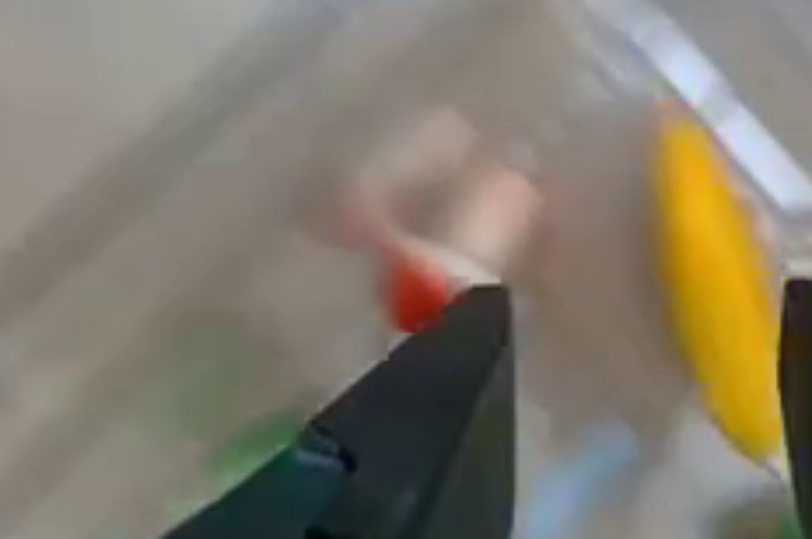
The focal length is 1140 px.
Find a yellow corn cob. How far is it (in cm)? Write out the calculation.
Location: (712, 253)
Edge pixels: (684, 113), (754, 460)
Size in the image = √((754 − 684)² + (460 − 113)²) = 354 px
Physical size ≈ 6.6 cm
Depth = focal length × physical size ÷ size in the image = 1140 × 6.6 ÷ 354 = 21.3 cm
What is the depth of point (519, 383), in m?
0.224
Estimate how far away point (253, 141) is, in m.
0.229
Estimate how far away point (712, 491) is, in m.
0.222
